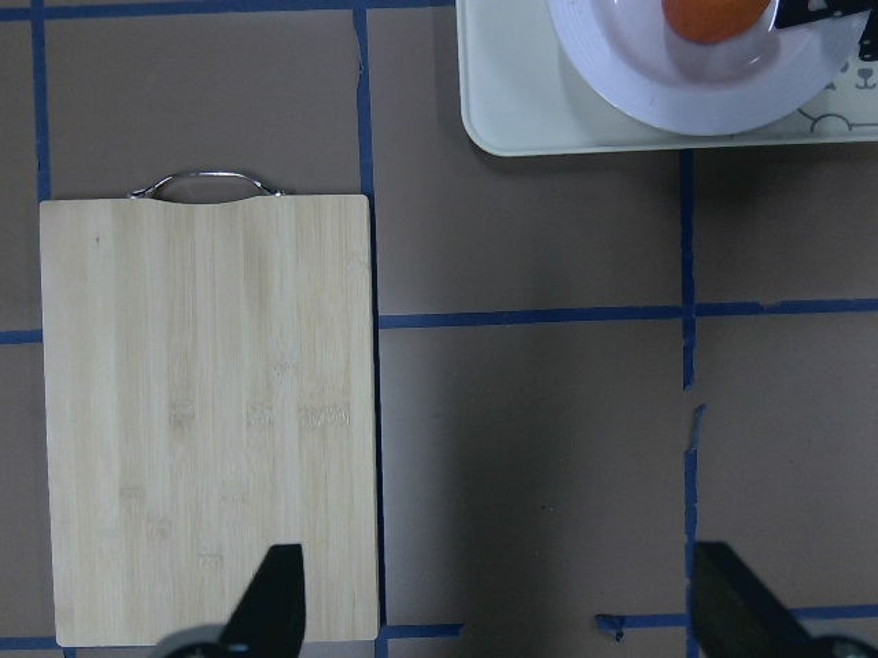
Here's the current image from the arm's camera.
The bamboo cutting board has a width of twenty-four centimetres.
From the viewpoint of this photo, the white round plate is forty-eight centimetres away.
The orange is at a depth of forty-four centimetres.
